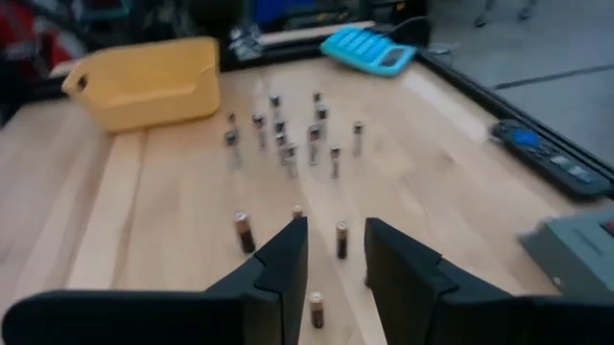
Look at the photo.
Should the end effector go left or right so it's aligned with the black remote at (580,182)?
Right for the black remote.
Moving forward 80 mm along where it's aimed, does the hand stay short of the copper-and-black battery at (342,226)?
yes
How far is the copper-and-black battery at (342,226) displaced sideways from the gripper fingers?
About 16 mm to the right, I think.
Along the approach direction, how far must the gripper still advance to reach the copper-topped battery at (242,218)?
The copper-topped battery at (242,218): 136 mm.
